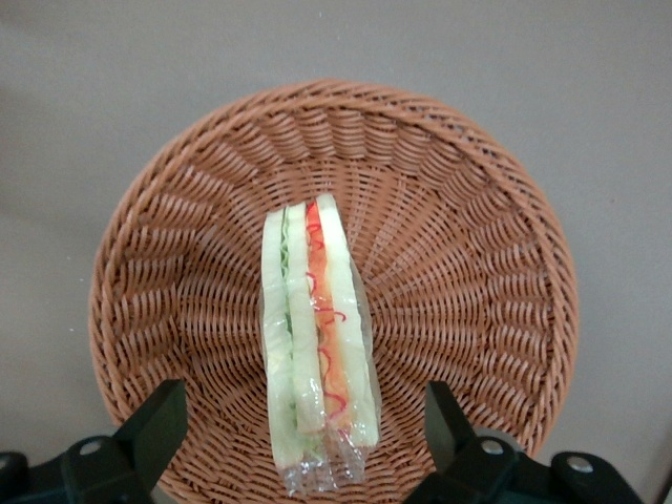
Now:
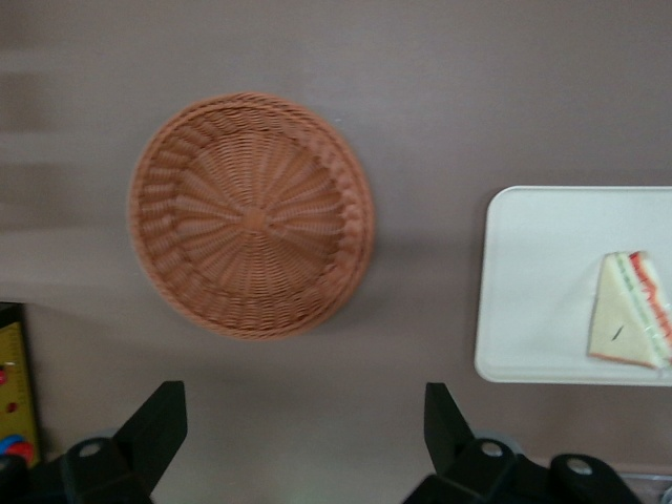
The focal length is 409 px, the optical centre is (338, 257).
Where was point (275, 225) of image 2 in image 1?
hidden
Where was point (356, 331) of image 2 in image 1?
out of view
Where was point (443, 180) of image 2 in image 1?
[649, 356]
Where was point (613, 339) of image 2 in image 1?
out of view
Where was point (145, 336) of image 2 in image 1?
[40, 442]
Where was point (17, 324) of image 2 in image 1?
out of view
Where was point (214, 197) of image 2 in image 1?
hidden
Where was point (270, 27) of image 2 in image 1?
[479, 18]
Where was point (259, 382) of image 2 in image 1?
out of view
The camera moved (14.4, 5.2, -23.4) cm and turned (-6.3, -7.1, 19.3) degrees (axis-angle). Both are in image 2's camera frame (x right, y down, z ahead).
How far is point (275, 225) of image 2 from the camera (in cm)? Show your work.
Same point in image 1: hidden, so can't triangulate
Depth ≈ 51.9 cm
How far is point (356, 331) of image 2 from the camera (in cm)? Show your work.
Same point in image 1: out of view, so can't triangulate
Depth ≈ 56.2 cm
